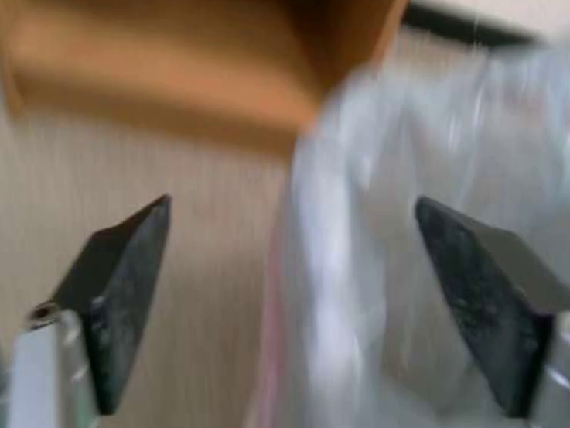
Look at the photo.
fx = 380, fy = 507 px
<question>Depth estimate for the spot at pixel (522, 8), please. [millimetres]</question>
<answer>Around 769 millimetres.</answer>
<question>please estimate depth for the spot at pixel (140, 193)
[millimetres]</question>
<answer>420 millimetres or so.</answer>
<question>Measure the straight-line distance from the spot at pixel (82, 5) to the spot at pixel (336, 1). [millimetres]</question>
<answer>Straight line: 332 millimetres.</answer>
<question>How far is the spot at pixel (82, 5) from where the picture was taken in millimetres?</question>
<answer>436 millimetres from the camera.</answer>
